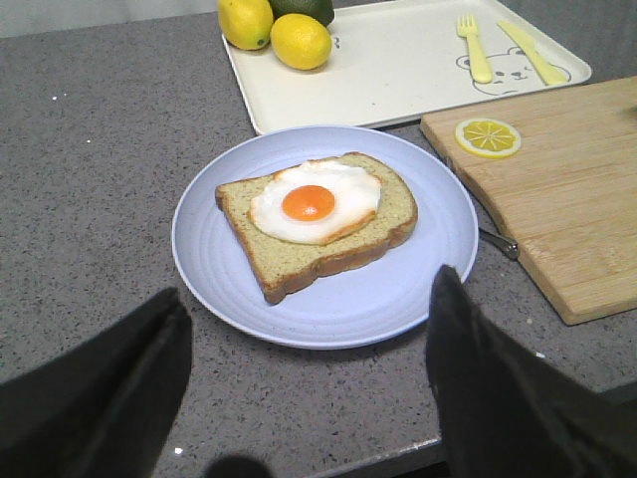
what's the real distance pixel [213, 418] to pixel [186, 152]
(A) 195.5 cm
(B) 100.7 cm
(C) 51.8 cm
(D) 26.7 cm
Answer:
D
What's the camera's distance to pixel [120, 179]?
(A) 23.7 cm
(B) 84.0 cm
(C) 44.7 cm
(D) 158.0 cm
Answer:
C
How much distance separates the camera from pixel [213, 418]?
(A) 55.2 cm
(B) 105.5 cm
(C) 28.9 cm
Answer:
C
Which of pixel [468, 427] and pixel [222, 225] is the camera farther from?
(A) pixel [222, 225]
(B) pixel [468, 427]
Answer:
A
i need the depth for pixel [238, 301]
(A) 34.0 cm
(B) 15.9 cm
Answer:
A
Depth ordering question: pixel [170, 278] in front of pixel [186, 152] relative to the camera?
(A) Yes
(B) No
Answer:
A
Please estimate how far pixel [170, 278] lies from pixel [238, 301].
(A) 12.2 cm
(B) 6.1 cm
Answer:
B
